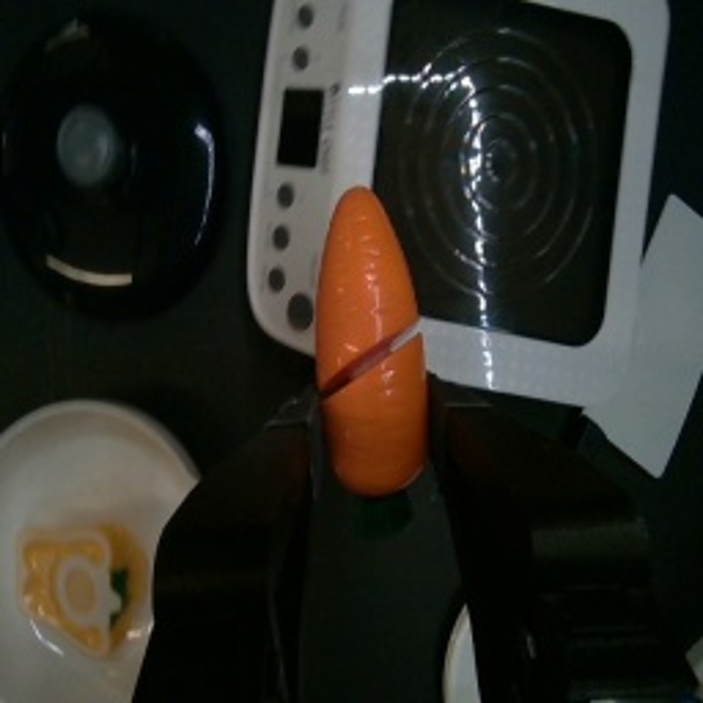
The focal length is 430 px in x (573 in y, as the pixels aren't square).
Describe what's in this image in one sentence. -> A black two-finger gripper holds an orange toy carrot over a dark surface, with a white cooktop, a round black object with a grey knob, and a white dish with a yellow and white item around it.
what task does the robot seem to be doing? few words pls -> picking up a toy carrot
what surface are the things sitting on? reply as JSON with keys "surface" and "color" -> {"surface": "tabletop", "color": "black"}
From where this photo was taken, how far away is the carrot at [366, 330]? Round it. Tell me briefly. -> It's roughly 12 cm from the lens.
